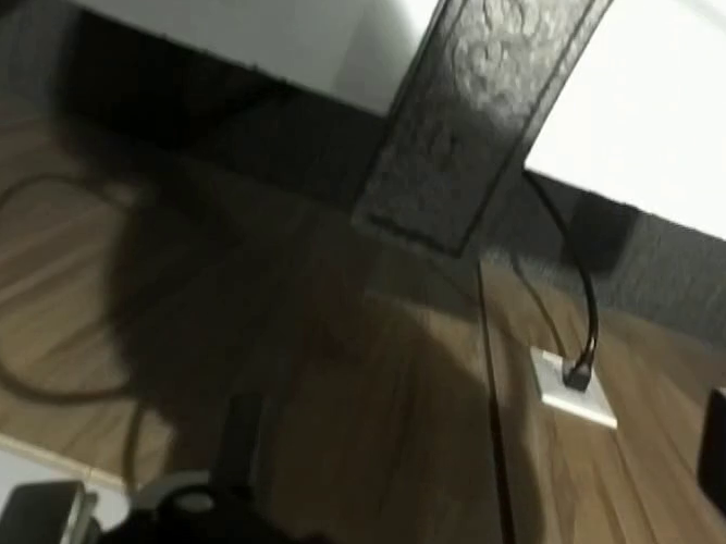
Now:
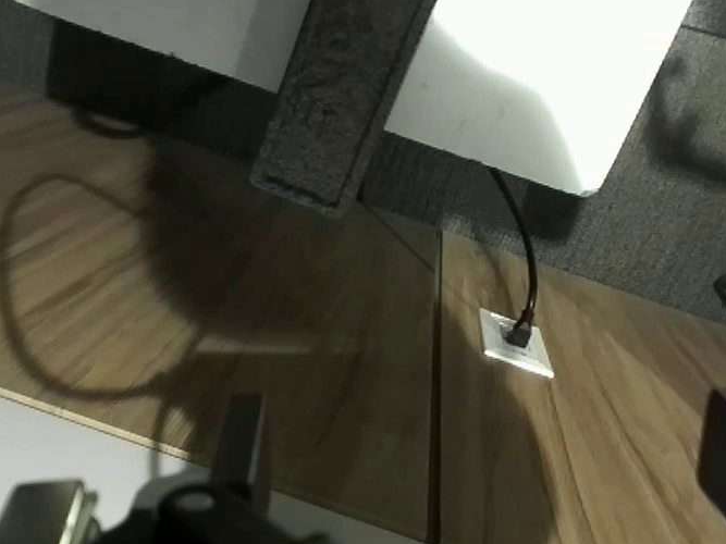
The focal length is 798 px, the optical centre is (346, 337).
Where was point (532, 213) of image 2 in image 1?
[580, 245]
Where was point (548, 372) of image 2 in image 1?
[611, 421]
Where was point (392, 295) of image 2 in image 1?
[437, 332]
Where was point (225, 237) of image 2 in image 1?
[258, 267]
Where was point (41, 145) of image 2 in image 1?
[62, 164]
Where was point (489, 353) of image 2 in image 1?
[546, 398]
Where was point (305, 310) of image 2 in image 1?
[349, 350]
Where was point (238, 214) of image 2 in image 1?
[270, 241]
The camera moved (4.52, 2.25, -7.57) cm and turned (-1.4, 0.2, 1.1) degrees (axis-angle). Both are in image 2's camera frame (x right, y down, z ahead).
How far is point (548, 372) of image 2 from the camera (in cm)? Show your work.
Same point in image 1: (611, 421)
Lens distortion: small
Corrected for the turn = (611, 421) rotated by (1.4, -0.2, -1.1) degrees = (609, 396)
Disparity in x = 609 - 548 = 61 px
Pixels from centre = 609 - 346 = 263 px
Depth = (focal length · move right - pixels from centre · move ahead) / disparity = (798 · 4.52 - 263 · (-7.57)) / 61 = (3606.96 - (-1990.91)) / 61 = 5597.87 / 61 = 91.8 cm
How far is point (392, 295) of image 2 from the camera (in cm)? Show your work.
Same point in image 1: (437, 332)
Lens distortion: small
Corrected for the turn = (437, 332) rotated by (1.4, -0.2, -1.1) degrees = (434, 311)
Disparity in x = 434 - 392 = 42 px
Pixels from centre = 434 - 346 = 88 px
Depth = (focal length · move right - pixels from centre · move ahead) / disparity = (798 · 4.52 - 88 · (-7.57)) / 42 = (3606.96 - (-666.16)) / 42 = 4273.12 / 42 = 101.7 cm
